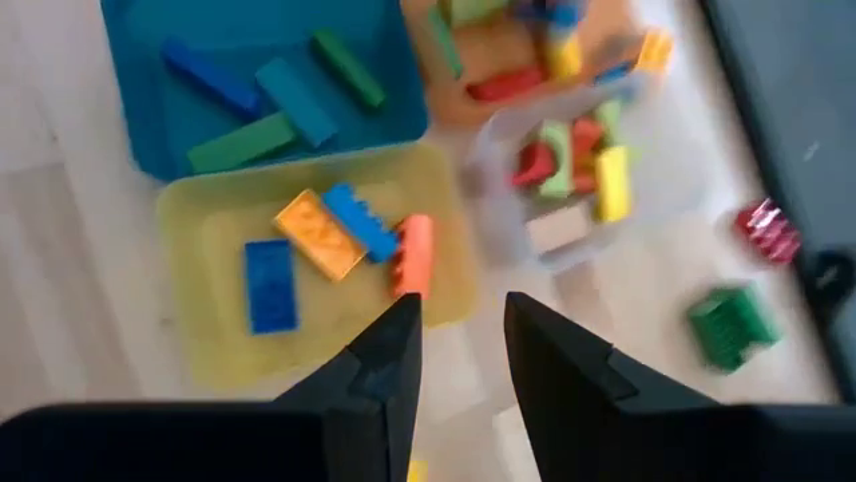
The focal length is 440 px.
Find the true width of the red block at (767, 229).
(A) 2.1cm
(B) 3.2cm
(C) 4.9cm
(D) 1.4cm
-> (C)
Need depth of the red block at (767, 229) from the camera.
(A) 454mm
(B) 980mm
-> (A)
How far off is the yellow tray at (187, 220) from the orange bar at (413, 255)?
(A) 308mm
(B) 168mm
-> (B)
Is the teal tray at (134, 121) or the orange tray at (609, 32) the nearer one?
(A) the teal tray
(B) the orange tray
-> (A)
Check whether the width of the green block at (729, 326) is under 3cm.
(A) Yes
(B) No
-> (B)
